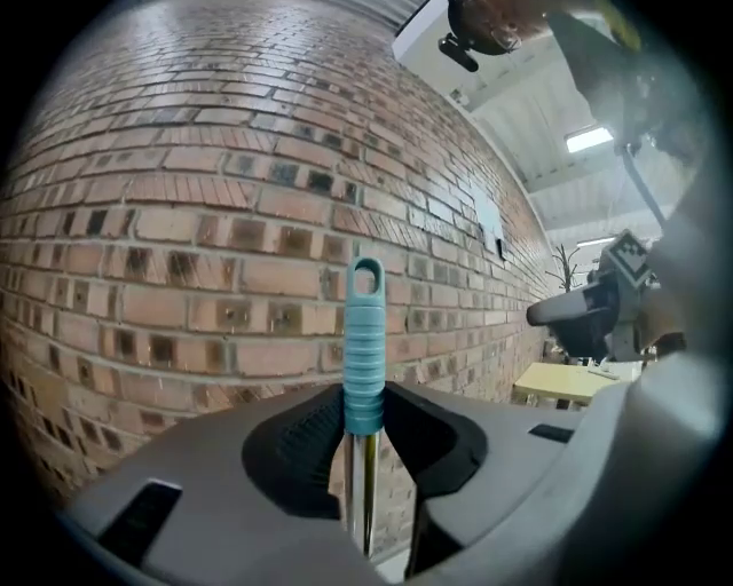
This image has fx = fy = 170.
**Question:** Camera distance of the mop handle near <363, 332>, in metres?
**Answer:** approx. 0.094 metres

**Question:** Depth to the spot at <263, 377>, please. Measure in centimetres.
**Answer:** approx. 21.0 centimetres

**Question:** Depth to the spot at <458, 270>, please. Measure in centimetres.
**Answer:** approx. 45.9 centimetres

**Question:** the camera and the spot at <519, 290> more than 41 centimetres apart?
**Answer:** yes

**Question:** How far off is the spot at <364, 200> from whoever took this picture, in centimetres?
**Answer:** approx. 31.6 centimetres

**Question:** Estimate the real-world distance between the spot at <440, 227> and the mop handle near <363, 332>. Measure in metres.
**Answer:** approx. 0.440 metres

